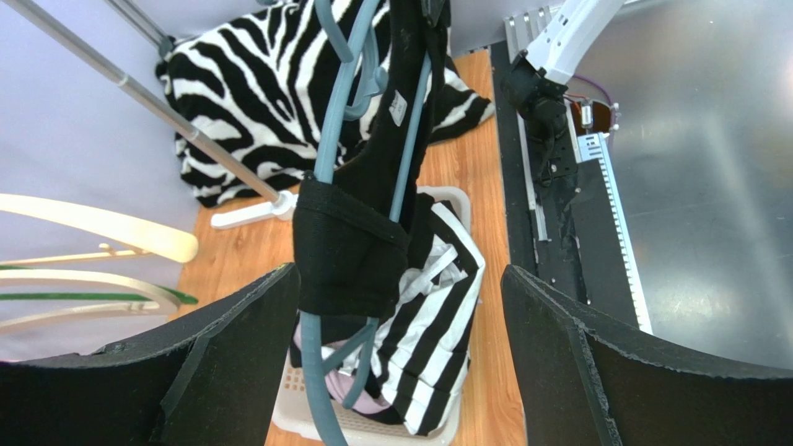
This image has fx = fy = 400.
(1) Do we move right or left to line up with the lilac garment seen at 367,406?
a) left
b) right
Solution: a) left
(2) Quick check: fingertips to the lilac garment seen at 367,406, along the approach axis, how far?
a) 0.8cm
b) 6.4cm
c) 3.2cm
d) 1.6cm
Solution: b) 6.4cm
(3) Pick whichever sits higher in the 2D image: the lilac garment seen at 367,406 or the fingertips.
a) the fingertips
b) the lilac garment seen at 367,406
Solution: a) the fingertips
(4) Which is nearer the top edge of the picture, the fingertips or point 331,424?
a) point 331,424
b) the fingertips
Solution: b) the fingertips
